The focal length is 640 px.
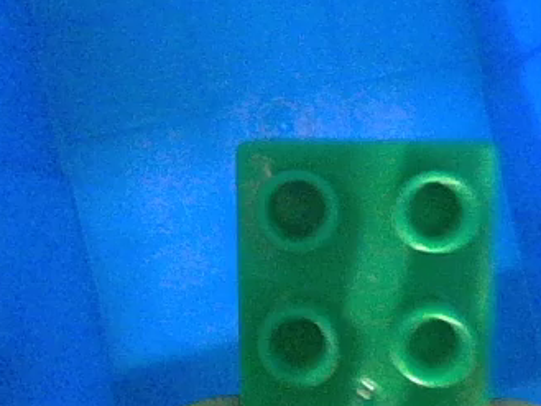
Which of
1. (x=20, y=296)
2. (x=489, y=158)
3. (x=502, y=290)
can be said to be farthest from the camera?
(x=502, y=290)

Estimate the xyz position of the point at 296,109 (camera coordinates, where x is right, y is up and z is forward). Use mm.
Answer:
(8, 28, 190)

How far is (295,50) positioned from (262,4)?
0.055 ft

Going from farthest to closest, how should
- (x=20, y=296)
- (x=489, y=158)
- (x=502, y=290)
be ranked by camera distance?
(x=502, y=290), (x=20, y=296), (x=489, y=158)

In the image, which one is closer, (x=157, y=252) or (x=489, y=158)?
(x=489, y=158)

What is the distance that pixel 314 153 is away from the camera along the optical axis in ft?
0.245

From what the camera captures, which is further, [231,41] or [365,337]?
[231,41]

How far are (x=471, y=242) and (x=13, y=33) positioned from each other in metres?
0.148

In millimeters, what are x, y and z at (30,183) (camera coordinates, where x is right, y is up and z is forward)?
(-59, 5, 167)

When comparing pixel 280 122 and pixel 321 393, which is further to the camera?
pixel 280 122

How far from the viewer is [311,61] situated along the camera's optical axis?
0.191 metres

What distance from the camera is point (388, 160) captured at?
7.4cm

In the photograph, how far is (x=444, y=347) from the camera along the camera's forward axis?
0.246ft

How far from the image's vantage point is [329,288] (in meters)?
0.075

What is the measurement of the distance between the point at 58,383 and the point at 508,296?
12.5cm

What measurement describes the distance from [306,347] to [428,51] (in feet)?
0.449

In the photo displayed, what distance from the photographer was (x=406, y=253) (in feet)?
0.243

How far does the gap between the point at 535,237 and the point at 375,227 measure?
11.5cm

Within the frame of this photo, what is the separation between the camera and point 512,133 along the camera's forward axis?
6.80 inches

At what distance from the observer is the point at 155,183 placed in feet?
0.620

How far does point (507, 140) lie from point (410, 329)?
0.119m

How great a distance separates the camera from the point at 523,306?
0.608 feet

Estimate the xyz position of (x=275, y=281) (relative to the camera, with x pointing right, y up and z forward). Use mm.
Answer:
(1, -9, 76)
